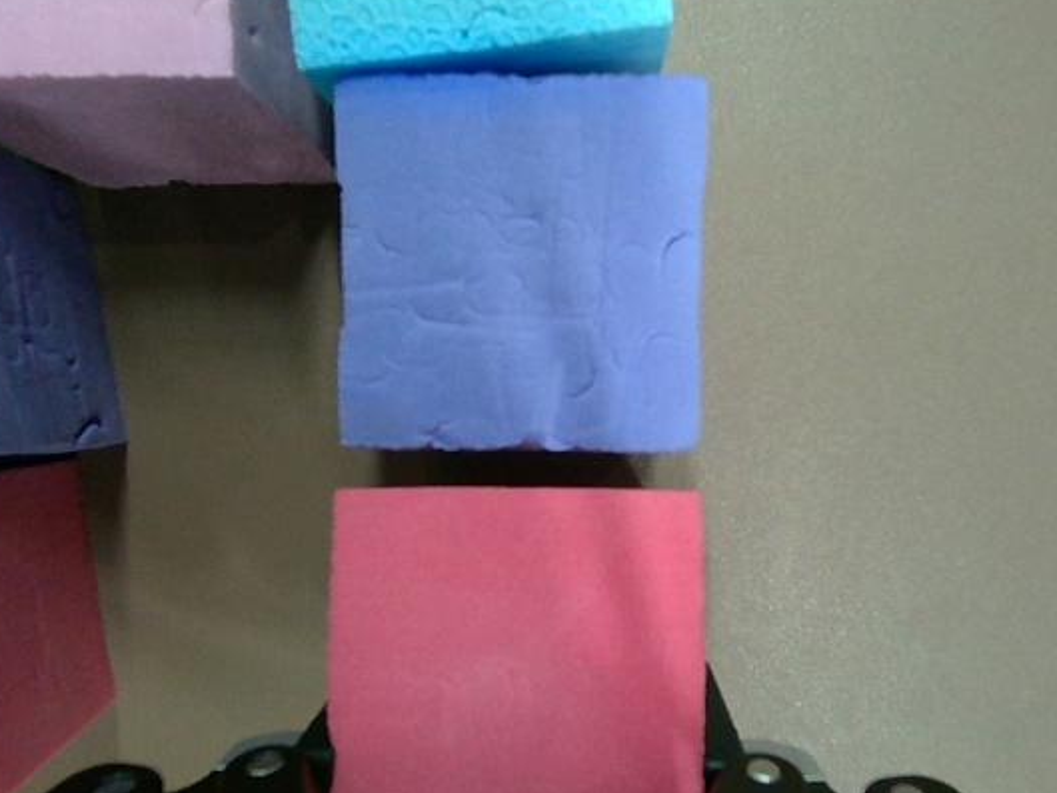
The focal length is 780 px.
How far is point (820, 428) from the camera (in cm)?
18.2
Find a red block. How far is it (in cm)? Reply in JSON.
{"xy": [514, 688], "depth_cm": 12.0}
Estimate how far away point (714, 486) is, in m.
0.183
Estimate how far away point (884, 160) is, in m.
0.179
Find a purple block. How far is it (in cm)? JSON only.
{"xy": [522, 260], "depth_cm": 12.3}
